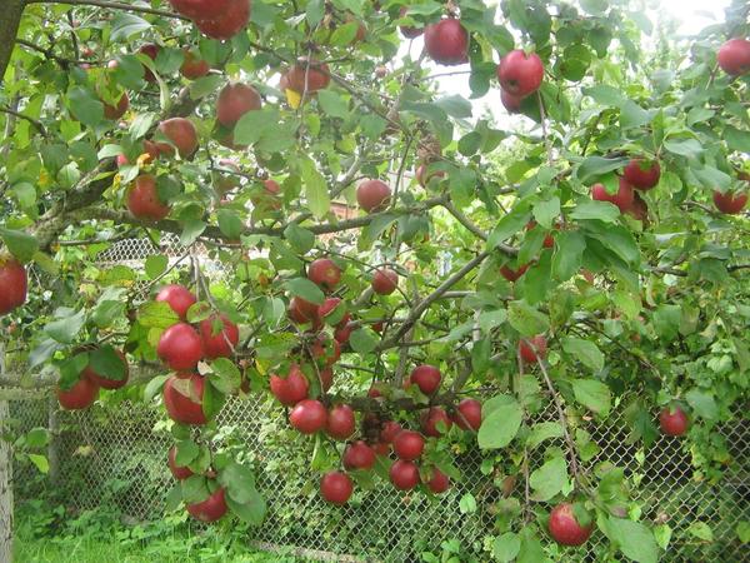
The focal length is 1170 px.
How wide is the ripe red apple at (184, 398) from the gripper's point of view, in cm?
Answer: 7
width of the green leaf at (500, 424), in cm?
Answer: 6
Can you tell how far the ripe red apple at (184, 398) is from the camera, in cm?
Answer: 162
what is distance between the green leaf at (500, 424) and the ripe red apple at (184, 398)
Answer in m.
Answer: 0.44
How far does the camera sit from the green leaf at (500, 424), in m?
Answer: 1.58
